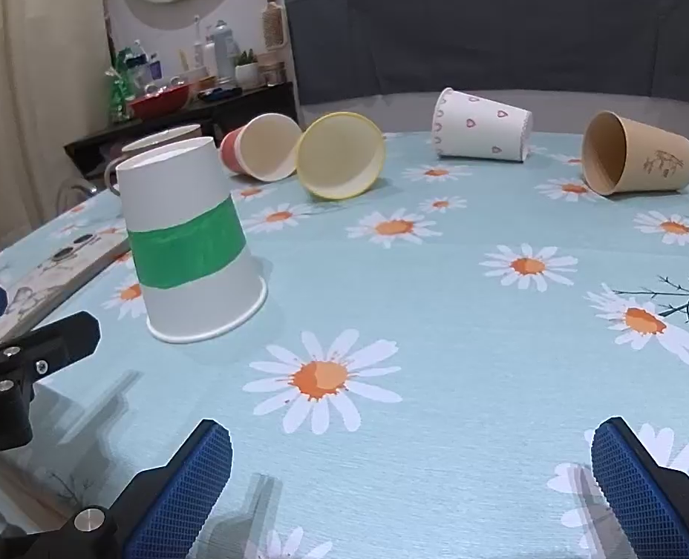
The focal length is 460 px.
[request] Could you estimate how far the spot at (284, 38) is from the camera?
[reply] 114.0 centimeters
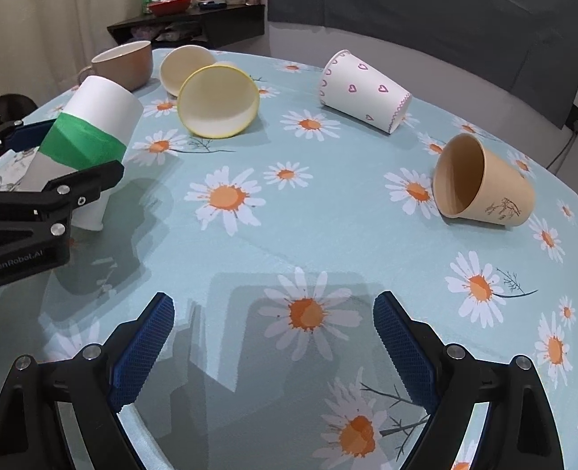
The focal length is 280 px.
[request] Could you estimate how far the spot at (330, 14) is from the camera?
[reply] 71.8 centimeters
